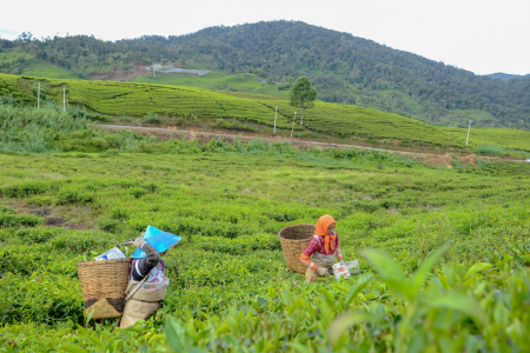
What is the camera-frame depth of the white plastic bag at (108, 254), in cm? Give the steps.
Edge pixels: (94, 258), (126, 255)
Physical size across the line of sight ≈ 36.9 cm
Size in pixels = sqrt((126 - 94)^2 + (258 - 255)^2) = 32 px
Focal length ≈ 330 px
Distance = focal length * physical size / size in pixels = 330 * 36.9 / 32 = 380.5 cm
